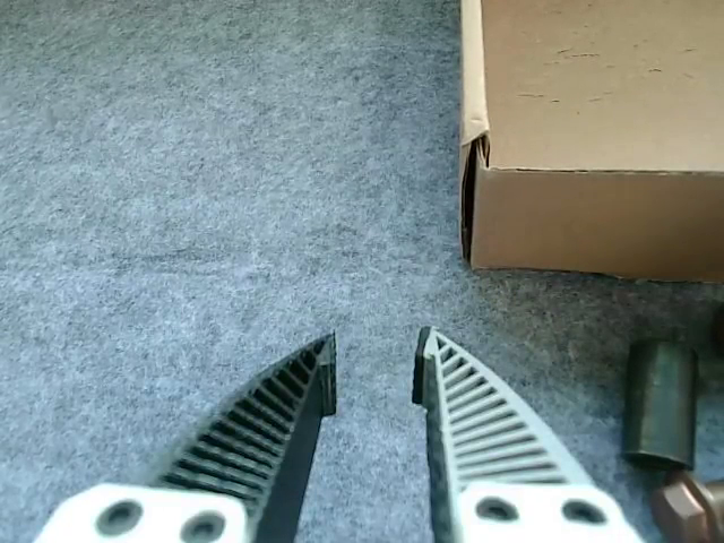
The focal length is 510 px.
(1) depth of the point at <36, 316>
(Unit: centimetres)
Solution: 18.7 centimetres
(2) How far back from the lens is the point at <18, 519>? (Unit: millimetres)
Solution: 156 millimetres
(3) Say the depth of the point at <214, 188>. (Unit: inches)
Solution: 8.0 inches
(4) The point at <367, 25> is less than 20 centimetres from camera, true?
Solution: no
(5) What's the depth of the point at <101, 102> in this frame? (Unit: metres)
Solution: 0.234 metres
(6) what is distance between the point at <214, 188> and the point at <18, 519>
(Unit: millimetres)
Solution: 128 millimetres
